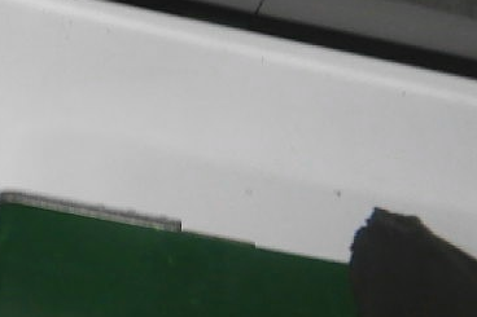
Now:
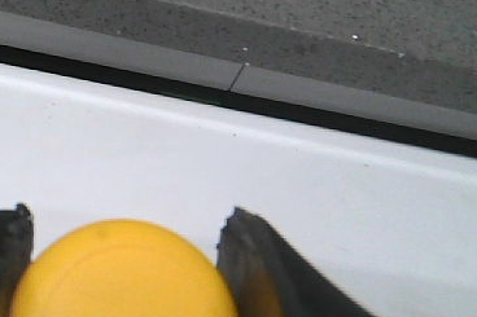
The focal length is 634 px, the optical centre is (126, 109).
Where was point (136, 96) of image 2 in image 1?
[157, 14]
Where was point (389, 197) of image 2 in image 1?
[427, 122]
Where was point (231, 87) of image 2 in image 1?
[258, 8]
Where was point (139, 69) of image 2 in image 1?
out of view
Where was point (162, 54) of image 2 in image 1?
out of view
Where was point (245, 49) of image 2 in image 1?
out of view
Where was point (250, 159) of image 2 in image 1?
[278, 80]
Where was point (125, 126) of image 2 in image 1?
[144, 43]
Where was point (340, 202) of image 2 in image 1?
[374, 125]
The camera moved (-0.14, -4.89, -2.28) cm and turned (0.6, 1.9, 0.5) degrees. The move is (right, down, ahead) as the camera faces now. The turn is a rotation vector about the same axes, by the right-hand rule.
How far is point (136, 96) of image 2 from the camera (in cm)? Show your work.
Match in image 1: (157, 14)
Lens distortion: small
With the camera's turn undone = (157, 14) rotated by (-0.6, -1.9, -0.5) degrees = (135, 21)
Disparity in y = 21 − 96 = -75 px
Pixels from centre = 21 − 109 = -88 px
Depth = (focal length × move down − pixels from centre × move ahead) ÷ disparity = (634 × (-4.89) − (-88) × (-2.28)) ÷ (-75) = (-3100.26 − 200.64) ÷ (-75) = -3300.9 ÷ (-75) = 44.0 cm
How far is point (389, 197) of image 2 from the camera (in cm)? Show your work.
Match in image 1: (427, 122)
Lens distortion: small
With the camera's turn undone = (427, 122) rotated by (-0.6, -1.9, -0.5) degrees = (402, 126)
Disparity in y = 126 − 197 = -71 px
Pixels from centre = 126 − 109 = 17 px
Depth = (focal length × move down − pixels from centre × move ahead) ÷ disparity = (634 × (-4.89) − 17 × (-2.28)) ÷ (-71) = (-3100.26 − (-38.76)) ÷ (-71) = -3061.5 ÷ (-71) = 43.1 cm
